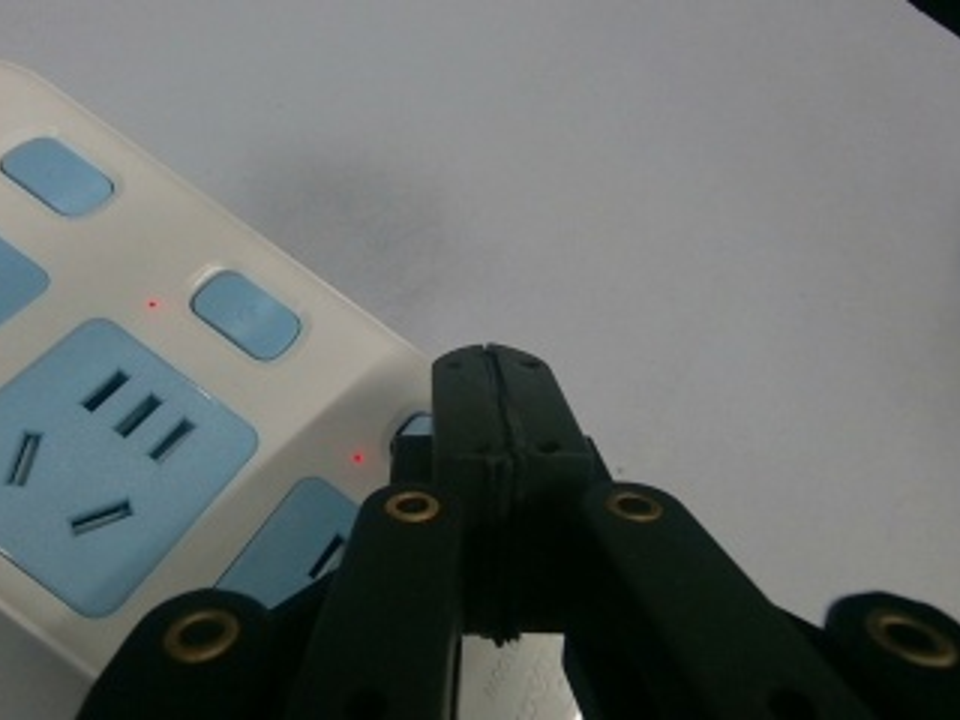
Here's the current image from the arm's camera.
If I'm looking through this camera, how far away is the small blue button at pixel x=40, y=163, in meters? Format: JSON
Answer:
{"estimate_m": 0.115}
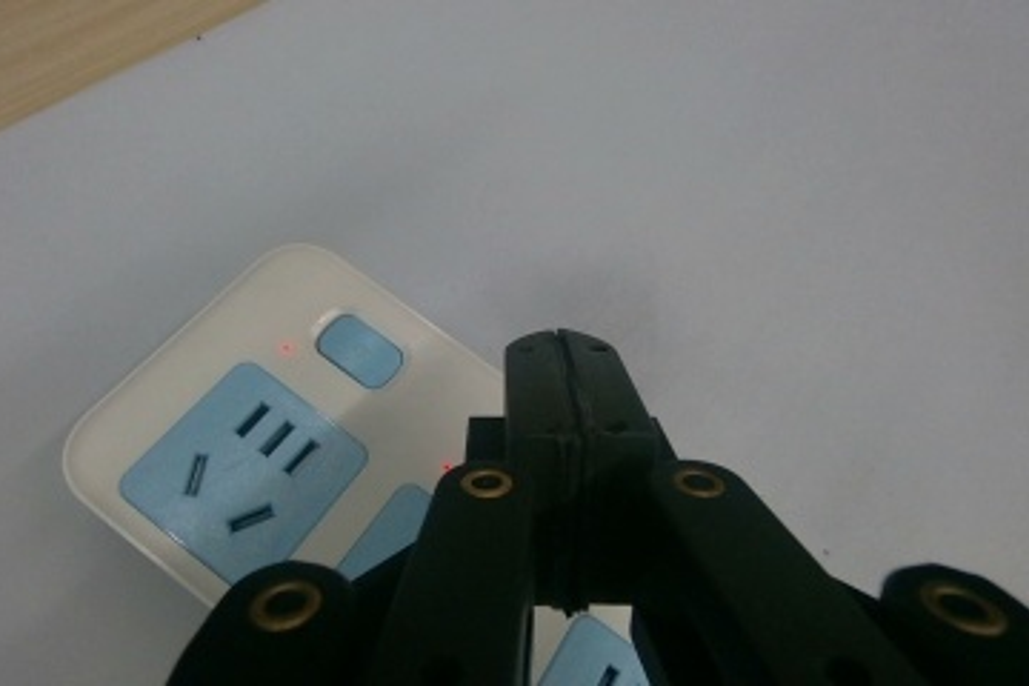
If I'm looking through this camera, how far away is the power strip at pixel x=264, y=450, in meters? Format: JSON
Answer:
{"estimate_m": 0.122}
